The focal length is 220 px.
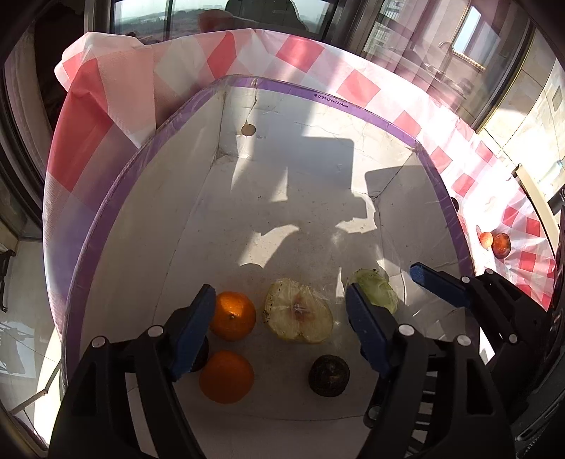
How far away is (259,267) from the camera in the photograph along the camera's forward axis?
0.213 meters

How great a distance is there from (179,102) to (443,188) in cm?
26.1

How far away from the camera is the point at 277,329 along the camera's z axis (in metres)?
0.140

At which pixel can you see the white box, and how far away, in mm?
(317, 148), 258 mm

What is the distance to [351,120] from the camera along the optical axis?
22.0cm

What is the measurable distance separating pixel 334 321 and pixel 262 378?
3.54 inches

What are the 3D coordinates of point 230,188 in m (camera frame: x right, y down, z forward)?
(-0.060, -0.053, 0.251)

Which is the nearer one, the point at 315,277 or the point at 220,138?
the point at 315,277

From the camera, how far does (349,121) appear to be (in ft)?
0.728

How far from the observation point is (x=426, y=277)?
138mm

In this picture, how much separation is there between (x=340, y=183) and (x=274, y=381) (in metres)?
0.257

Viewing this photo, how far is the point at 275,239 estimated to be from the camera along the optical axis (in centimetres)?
23.3

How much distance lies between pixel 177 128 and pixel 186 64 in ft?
0.211

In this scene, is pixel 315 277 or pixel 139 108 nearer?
pixel 139 108

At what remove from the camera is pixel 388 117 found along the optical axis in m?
0.305

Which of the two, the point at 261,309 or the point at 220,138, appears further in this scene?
the point at 220,138

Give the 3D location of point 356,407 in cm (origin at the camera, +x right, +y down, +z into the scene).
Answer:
(7.4, 17.5, 15.6)

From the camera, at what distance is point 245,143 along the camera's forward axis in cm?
26.0
